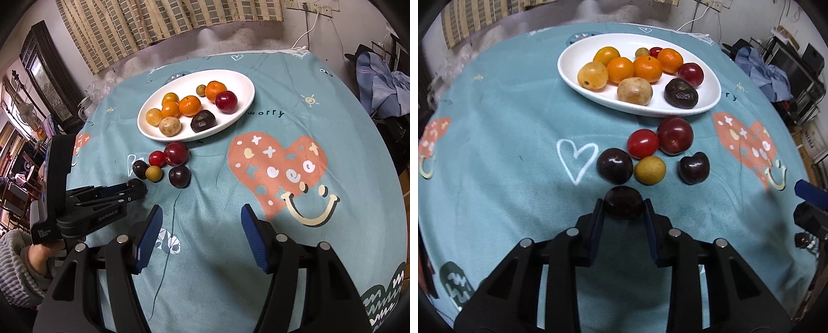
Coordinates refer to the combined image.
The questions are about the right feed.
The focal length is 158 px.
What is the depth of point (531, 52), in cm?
23.9
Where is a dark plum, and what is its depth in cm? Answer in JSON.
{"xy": [615, 166], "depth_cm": 12.6}
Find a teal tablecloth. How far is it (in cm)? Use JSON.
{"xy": [495, 123], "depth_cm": 15.3}
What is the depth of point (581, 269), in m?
0.103
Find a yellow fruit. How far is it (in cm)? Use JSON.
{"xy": [650, 170], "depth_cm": 13.0}
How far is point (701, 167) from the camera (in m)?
0.133
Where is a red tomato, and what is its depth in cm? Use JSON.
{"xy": [643, 143], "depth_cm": 13.9}
